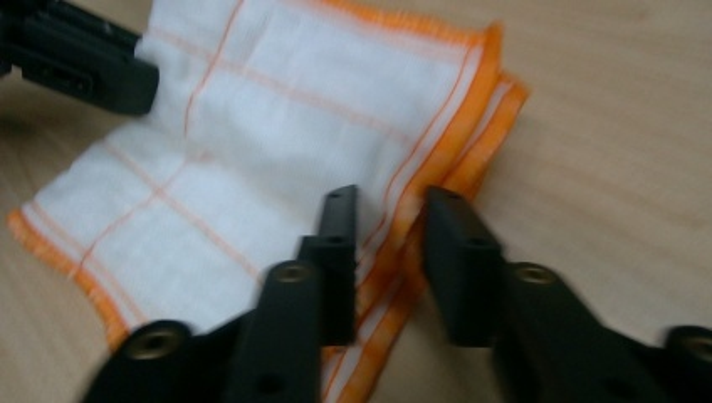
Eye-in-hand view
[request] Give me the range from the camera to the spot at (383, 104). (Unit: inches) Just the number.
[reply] 4.5
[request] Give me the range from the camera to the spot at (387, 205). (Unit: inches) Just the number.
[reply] 4.2
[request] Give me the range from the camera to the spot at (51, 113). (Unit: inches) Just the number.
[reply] 7.6
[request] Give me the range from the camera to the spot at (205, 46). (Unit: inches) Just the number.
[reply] 5.9
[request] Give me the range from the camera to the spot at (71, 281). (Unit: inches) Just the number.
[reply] 5.6
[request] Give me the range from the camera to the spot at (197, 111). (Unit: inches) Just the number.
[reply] 5.9
